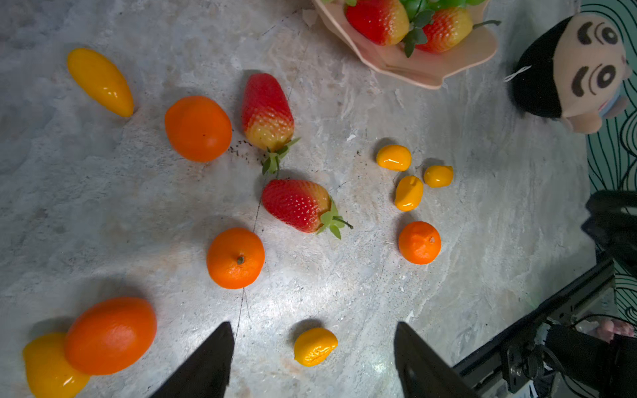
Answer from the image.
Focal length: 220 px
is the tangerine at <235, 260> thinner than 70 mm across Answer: yep
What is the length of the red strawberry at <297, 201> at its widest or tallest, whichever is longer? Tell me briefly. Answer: The estimate for the length of the red strawberry at <297, 201> is 78 mm.
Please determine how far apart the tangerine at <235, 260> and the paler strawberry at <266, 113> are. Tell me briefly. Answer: The Euclidean distance from the tangerine at <235, 260> to the paler strawberry at <266, 113> measures 101 mm.
